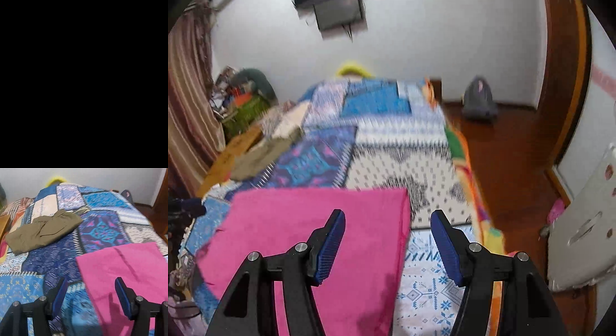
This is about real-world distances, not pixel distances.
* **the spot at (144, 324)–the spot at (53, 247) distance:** 33.1cm
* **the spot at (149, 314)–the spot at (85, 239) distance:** 28.9cm
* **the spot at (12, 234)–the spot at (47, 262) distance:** 25.1cm
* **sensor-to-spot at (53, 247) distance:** 33.2cm
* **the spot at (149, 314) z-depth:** 4.9cm
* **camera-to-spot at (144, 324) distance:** 4.1cm
